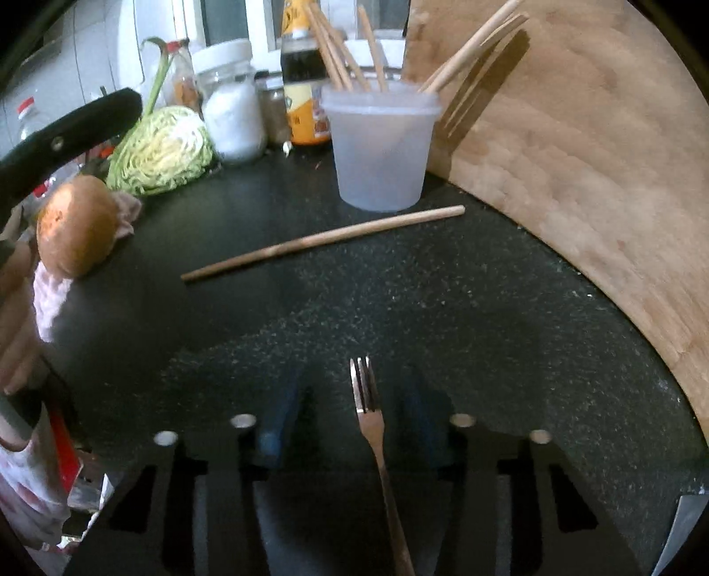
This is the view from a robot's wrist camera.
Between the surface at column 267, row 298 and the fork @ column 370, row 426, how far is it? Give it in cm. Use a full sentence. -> In the real scene, the fork @ column 370, row 426 and the surface at column 267, row 298 are separated by 10.1 cm, point to point.
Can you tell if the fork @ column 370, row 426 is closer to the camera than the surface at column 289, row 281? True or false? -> True
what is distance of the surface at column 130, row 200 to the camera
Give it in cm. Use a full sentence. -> The image puts the surface at column 130, row 200 at a depth of 24.3 cm.
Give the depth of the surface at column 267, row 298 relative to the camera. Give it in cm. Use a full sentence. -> The surface at column 267, row 298 has a depth from the camera of 16.9 cm.
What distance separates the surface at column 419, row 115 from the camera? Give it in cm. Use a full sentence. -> The z-distance from the camera to the surface at column 419, row 115 is 14.7 cm.
